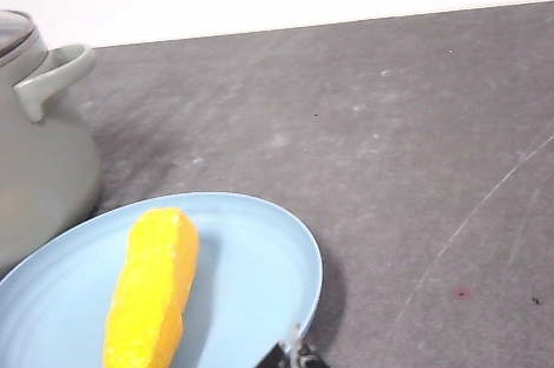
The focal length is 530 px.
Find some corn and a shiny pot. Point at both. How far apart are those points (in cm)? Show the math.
Corn: pixel (150, 294), depth ≈ 27.6 cm
Shiny pot: pixel (5, 167), depth ≈ 31.9 cm
Gap in the image plane ≈ 12.3 cm
Depth gap = 31.9 - 27.6 = 4.3 cm
Total distance = √(gap in the image plane² + depth gap²) = √(12.3² + 4.3²) = 13.0 cm
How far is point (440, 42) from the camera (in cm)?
59.8
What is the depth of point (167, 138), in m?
0.52
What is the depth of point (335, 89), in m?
0.55
